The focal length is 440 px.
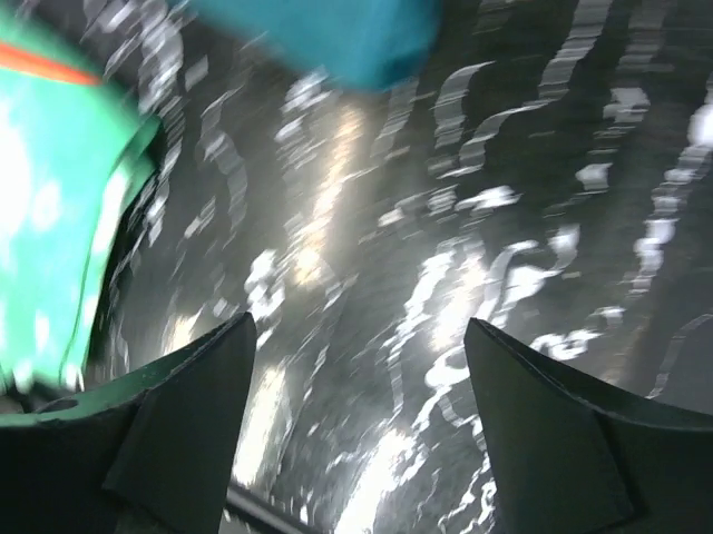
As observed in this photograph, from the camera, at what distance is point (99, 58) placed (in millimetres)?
272

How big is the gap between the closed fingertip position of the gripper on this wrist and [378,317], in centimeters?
11.8

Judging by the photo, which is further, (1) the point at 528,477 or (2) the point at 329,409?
(2) the point at 329,409

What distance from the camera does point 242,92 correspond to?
0.818 feet

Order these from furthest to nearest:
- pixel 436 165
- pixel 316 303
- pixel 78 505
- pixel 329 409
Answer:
pixel 329 409, pixel 316 303, pixel 436 165, pixel 78 505

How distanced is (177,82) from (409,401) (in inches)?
9.55

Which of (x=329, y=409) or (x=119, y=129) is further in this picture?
(x=329, y=409)

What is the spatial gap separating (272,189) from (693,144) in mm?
212

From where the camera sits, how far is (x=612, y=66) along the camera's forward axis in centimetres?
19.0

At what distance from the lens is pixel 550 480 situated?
3.27 inches

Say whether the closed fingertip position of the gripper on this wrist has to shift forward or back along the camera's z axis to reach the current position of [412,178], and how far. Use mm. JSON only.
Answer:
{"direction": "forward", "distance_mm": 85}

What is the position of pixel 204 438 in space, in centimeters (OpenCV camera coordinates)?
(-3.8, 4.1, 10.5)

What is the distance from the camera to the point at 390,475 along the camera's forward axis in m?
0.303

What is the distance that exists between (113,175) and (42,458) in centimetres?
25.1

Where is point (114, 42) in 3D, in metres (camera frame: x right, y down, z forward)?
(-0.152, -0.141, 0.266)

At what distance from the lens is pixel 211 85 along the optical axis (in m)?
0.254

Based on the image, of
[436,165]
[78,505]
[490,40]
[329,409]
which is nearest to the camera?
[78,505]

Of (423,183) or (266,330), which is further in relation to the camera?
(266,330)

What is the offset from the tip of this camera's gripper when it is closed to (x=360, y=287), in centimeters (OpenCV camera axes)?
(0.1, -1.0, 11.5)

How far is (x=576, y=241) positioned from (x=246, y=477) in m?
0.303

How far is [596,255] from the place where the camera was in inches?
8.52

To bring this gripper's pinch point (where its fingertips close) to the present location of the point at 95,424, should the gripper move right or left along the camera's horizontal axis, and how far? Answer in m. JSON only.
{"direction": "left", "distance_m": 0.038}

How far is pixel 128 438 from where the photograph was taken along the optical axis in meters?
0.071

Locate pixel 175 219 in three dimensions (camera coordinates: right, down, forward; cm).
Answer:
(-12.5, -3.5, 29.2)

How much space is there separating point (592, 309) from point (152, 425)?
0.707 ft

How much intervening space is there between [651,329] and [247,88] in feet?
0.828

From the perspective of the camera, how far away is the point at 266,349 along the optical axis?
0.303m
